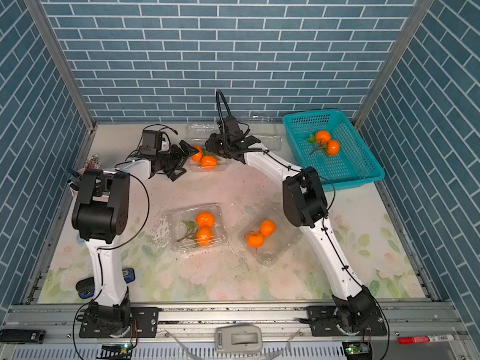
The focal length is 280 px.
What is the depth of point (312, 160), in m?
1.111
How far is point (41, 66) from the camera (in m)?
0.937
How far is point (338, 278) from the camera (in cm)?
66.4
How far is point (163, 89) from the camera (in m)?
1.133
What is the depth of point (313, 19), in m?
0.916
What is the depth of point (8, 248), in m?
0.766
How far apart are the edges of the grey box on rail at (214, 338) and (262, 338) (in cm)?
11.7
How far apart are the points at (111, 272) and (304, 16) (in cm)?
91.9
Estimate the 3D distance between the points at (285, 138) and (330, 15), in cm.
46.9
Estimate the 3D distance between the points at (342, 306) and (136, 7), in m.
1.020
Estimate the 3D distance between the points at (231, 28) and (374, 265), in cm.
88.2
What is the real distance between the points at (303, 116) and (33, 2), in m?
1.009
